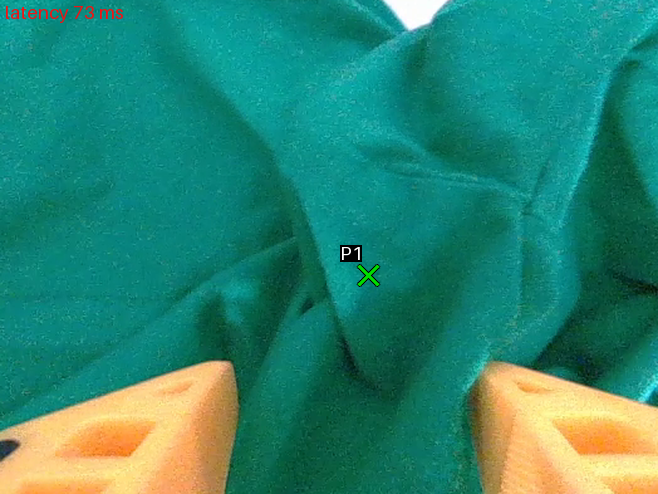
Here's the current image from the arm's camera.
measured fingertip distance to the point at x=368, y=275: 0.022 meters
